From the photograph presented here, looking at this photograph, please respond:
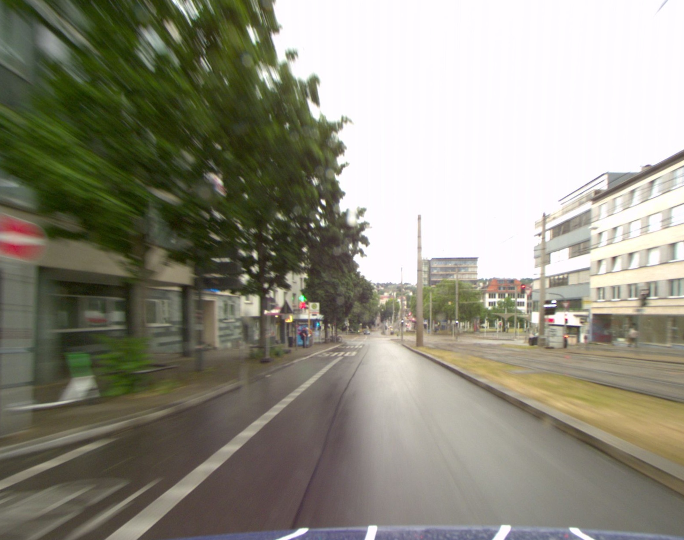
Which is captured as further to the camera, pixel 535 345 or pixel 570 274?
pixel 570 274

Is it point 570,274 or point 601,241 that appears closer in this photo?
point 601,241

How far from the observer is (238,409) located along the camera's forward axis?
27.5ft

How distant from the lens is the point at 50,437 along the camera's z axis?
609cm

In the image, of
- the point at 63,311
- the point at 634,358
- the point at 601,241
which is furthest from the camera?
the point at 601,241

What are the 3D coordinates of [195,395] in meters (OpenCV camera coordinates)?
(-3.58, 3.11, 9.67)

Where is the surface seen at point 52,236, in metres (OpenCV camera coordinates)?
(-5.87, -0.61, 8.76)

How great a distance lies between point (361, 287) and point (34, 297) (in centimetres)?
4321

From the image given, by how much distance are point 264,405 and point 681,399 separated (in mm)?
8795

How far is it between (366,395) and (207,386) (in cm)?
466

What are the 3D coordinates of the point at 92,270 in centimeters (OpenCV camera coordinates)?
(-699, 11, 1186)

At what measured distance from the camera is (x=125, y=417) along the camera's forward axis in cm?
735

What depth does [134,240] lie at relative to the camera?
944 centimetres

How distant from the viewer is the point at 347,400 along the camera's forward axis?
28.5 feet

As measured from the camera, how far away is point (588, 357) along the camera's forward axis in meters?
18.3

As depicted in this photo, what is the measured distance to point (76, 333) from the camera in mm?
14818

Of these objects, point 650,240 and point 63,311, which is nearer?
point 63,311

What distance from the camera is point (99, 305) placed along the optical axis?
16.6 m

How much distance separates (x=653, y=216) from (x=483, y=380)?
31.3 metres

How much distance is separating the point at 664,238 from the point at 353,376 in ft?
99.9

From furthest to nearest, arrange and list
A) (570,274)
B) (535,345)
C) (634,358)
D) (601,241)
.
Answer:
(570,274) → (601,241) → (535,345) → (634,358)

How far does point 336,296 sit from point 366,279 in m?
13.3

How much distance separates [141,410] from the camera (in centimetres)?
794
